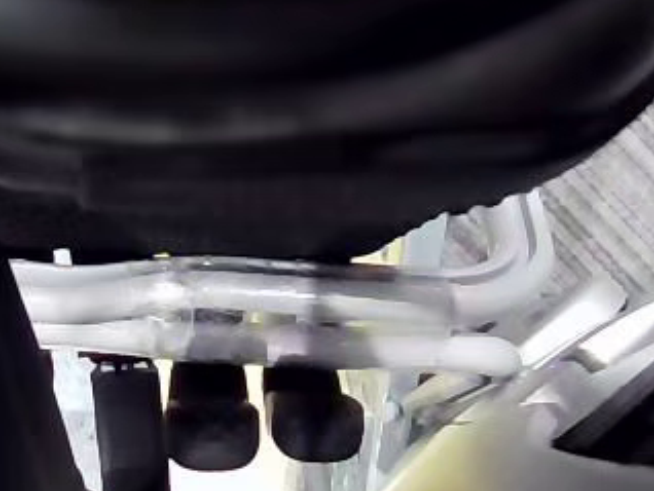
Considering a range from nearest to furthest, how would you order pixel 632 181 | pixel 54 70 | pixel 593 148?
pixel 54 70, pixel 593 148, pixel 632 181

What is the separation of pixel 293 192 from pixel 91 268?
41mm

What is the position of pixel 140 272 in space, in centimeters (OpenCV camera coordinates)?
(-2.7, 0.4, 9.0)

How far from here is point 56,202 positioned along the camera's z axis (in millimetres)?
62

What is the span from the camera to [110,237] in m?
0.07

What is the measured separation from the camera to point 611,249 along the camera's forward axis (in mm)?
591

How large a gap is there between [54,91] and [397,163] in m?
0.03

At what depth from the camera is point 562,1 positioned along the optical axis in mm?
57

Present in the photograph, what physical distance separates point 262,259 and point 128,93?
0.04 meters

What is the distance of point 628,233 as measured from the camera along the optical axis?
592 millimetres

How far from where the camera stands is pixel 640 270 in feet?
1.93

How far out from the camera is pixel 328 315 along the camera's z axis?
0.312 ft

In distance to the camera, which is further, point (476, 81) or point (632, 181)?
point (632, 181)

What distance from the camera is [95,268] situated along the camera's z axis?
0.293 ft

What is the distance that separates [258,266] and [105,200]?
33 mm

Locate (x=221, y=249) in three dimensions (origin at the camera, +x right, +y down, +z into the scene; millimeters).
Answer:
(-14, 0, 82)

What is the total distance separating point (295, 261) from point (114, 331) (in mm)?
32

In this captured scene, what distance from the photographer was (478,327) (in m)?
0.11

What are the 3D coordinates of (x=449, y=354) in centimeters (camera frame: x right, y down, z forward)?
(2.0, 1.8, 10.5)

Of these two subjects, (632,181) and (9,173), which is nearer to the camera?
(9,173)

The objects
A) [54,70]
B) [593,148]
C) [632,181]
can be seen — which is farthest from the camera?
[632,181]
